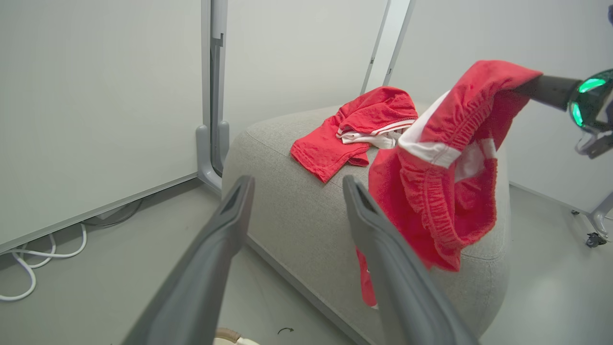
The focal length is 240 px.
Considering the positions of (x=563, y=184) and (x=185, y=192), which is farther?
(x=563, y=184)

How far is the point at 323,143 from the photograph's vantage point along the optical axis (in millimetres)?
425

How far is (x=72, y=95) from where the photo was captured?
0.442 meters

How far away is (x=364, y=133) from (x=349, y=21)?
2.897 feet

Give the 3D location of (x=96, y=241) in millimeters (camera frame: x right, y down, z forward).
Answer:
(-533, 197, 574)

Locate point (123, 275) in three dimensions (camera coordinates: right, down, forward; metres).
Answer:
(-0.417, 0.253, 0.516)

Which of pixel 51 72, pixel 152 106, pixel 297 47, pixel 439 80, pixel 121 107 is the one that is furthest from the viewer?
pixel 439 80

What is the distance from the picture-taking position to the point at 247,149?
486mm

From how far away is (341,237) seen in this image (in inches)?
14.25

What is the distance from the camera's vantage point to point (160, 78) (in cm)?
56.2

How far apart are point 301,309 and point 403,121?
46.1 cm

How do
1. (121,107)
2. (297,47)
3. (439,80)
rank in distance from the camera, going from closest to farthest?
(121,107) → (297,47) → (439,80)

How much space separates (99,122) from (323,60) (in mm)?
856

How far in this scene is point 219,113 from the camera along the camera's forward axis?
0.744 m

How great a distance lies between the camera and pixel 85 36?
0.421m

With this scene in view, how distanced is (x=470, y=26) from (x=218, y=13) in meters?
1.134

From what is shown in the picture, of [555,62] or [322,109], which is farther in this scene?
[555,62]

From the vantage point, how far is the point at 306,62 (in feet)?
3.190

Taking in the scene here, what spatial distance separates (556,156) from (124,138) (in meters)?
1.709

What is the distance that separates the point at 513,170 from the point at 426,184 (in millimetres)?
1380

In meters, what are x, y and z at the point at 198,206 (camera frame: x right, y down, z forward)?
(-0.346, 0.136, 0.748)

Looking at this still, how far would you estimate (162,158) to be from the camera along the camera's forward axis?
2.152 ft

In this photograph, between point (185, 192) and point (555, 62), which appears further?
point (555, 62)
